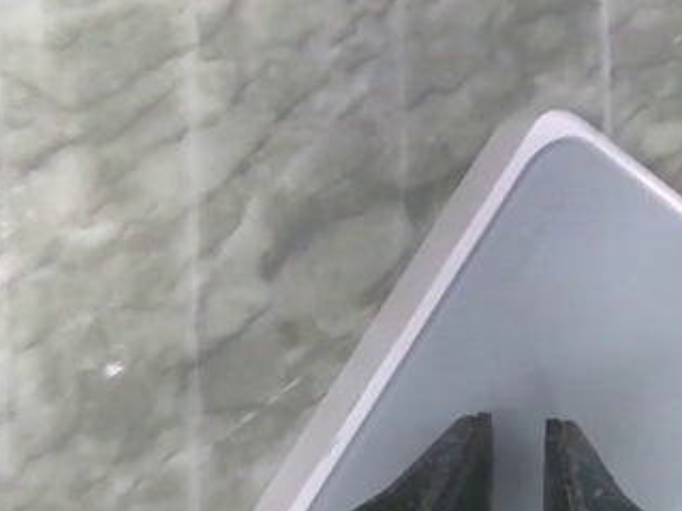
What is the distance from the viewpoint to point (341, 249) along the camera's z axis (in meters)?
0.17

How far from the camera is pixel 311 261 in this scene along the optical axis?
0.547 feet

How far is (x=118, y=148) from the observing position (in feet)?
0.53

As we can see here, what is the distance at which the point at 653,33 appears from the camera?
0.17 meters

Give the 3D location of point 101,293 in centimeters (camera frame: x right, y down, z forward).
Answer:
(-3.8, 0.7, 16.2)

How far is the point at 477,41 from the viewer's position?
0.17 m

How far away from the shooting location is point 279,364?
167 mm

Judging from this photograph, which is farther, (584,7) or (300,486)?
(584,7)

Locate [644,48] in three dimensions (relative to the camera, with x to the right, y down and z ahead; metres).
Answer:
(0.058, -0.040, 0.174)

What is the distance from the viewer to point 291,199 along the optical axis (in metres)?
0.17

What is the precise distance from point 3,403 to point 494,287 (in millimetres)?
81

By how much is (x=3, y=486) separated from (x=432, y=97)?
0.10 m

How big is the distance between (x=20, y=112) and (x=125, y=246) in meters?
0.03

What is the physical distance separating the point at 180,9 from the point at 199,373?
60 mm

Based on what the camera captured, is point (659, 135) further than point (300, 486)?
Yes

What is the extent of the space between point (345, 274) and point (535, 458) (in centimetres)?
4.7

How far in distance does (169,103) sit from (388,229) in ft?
0.14

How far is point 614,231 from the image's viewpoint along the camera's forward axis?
0.493ft

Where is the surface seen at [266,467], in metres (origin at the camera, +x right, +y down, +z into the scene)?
(-0.013, 0.038, 0.168)

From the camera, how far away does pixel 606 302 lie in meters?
0.15

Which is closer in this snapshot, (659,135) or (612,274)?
(612,274)
